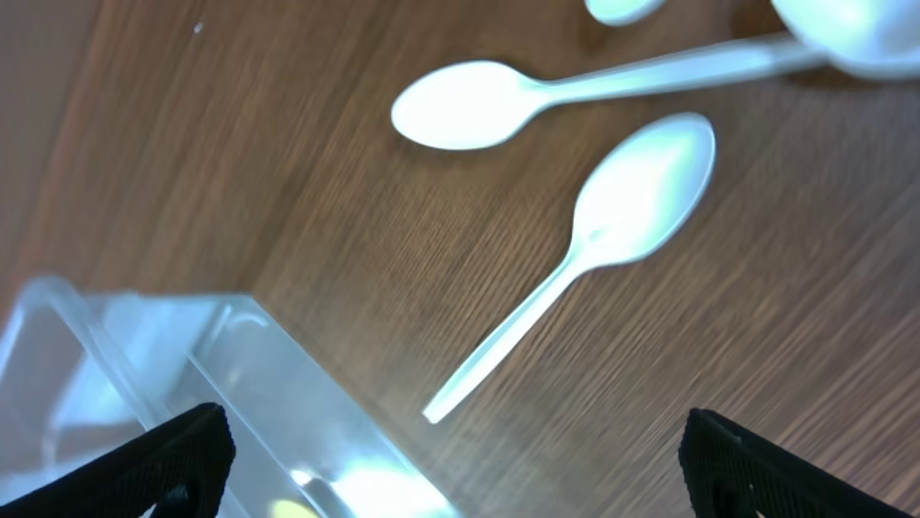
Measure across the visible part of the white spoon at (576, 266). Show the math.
True span: about 16.5 cm
Opposite edges: (441, 419), (706, 120)
Apparent span = sqrt((706 - 441)^2 + (419 - 120)^2) = 400 px
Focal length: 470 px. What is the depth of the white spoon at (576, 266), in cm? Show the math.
Depth = focal length * true span / apparent span = 470 * 16.5 / 400 = 19.4 cm
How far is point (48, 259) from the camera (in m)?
0.352
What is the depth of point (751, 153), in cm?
16.9
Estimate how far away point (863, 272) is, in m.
0.155
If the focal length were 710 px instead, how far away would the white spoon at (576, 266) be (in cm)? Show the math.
Depth = focal length * true span / apparent span = 710 * 16.5 / 400 = 29.3 cm
